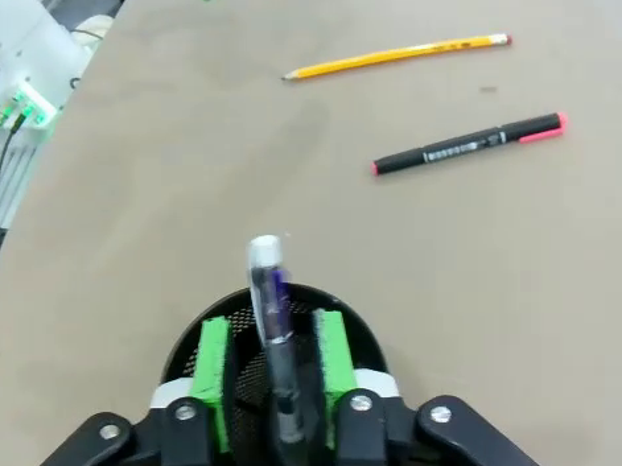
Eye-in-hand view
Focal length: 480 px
The straight-line distance between the surface at (587, 297) and the surface at (24, 46) is 28 in.
The photo places the surface at (180, 321) at a depth of 11 in.
Relative to the camera, the surface at (587, 297) sits at a depth of 9 in.
By my estimate, the surface at (483, 157) is 11 in from the camera.
The surface at (341, 69) has a depth from the camera of 14 in.
In this image, the depth of the surface at (616, 302) is roughly 9 in.
